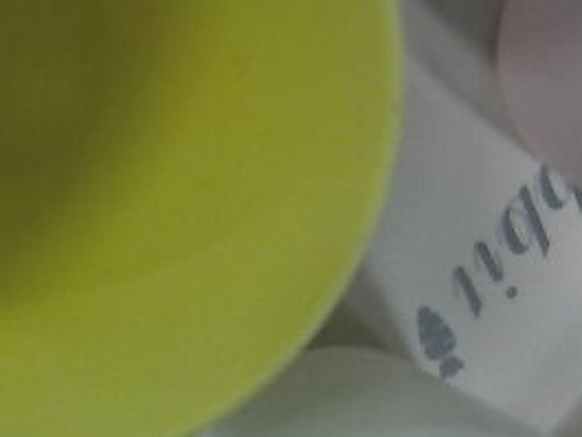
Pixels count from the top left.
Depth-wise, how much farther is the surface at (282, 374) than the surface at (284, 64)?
Around 0.068 m
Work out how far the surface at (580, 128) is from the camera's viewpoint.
Around 0.169 m
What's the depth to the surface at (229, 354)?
Around 0.111 m
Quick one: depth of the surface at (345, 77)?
Around 0.108 m
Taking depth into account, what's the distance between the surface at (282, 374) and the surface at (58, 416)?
Around 0.079 m
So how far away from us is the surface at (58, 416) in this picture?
Around 0.112 m
